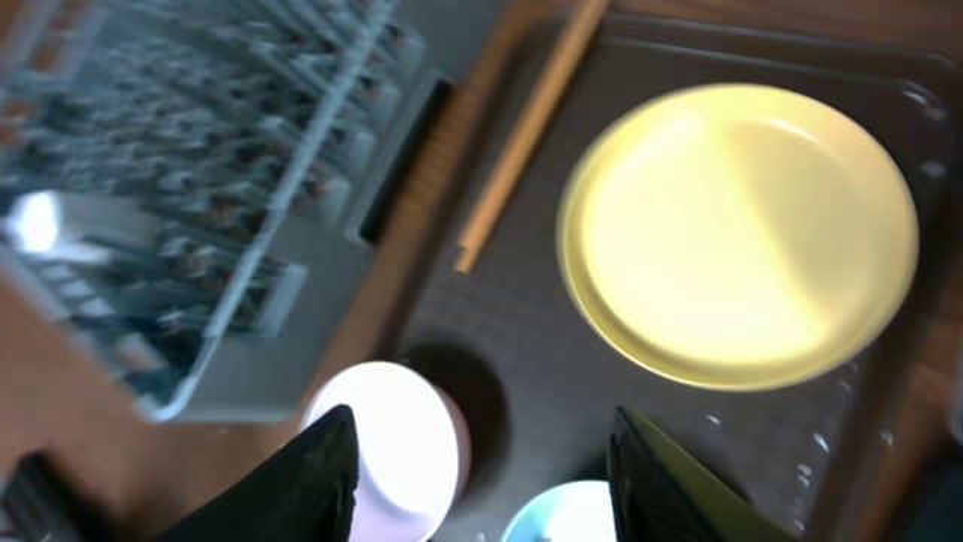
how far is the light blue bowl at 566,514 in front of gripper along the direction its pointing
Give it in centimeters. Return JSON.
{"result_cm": 12.0}
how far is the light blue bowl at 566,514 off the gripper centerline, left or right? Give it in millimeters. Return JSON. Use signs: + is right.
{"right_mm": 50}
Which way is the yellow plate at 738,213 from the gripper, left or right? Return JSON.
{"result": "right"}
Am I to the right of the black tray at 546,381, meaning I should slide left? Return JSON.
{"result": false}
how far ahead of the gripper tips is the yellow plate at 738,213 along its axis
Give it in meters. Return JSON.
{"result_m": 0.217}
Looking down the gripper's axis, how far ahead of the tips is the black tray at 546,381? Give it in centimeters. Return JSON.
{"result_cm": 19.3}
